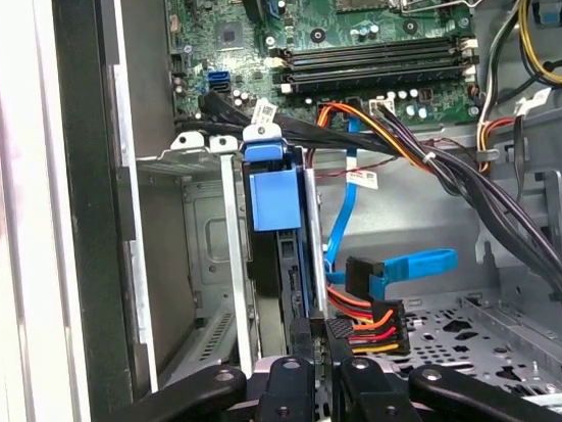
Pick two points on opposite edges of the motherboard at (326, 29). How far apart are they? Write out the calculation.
True span: about 24.5 cm
Endpoints: (168, 29), (472, 29)
Span in the image = 472 - 168 = 304 px
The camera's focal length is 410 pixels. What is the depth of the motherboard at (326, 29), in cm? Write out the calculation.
Depth = focal length * true span / span in the image = 410 * 24.5 / 304 = 33.0 cm
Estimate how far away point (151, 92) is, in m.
0.267
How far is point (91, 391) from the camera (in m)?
0.166
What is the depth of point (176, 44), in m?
0.326
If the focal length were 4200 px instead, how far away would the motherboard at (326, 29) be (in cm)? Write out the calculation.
Depth = focal length * true span / span in the image = 4200 * 24.5 / 304 = 338.5 cm
